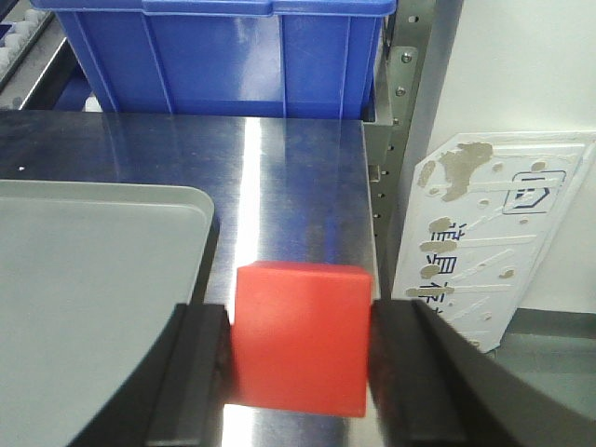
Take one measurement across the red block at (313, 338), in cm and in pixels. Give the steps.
True size ≈ 3.2 cm
Opposite edges: (230, 333), (368, 342)
Size in pixels = √((368 - 230)² + (342 - 333)²) = 138 px
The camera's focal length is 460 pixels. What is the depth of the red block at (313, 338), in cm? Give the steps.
Depth = focal length · true size / size in pixels = 460 · 3.2 / 138 = 10.7 cm
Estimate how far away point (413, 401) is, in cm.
8.4
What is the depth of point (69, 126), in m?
0.533
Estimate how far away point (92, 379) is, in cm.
30.0
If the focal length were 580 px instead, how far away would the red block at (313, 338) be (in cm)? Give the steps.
Depth = focal length · true size / size in pixels = 580 · 3.2 / 138 = 13.4 cm
